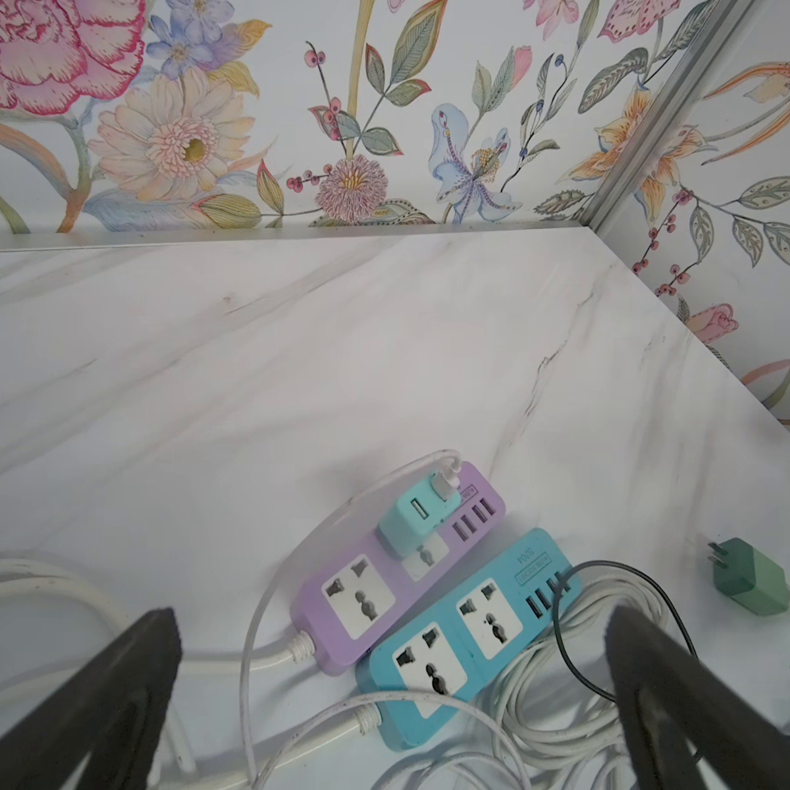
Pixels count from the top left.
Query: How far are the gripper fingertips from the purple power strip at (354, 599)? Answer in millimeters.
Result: 174mm
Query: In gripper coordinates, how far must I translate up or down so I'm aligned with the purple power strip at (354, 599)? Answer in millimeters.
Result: down: 130mm
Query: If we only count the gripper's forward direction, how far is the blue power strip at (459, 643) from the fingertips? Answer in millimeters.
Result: 103mm
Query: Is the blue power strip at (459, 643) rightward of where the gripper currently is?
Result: yes
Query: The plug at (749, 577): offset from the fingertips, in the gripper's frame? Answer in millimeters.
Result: right: 288mm; down: 204mm; forward: 191mm
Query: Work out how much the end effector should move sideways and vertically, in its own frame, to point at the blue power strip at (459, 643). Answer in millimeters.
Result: right: 38mm; down: 153mm
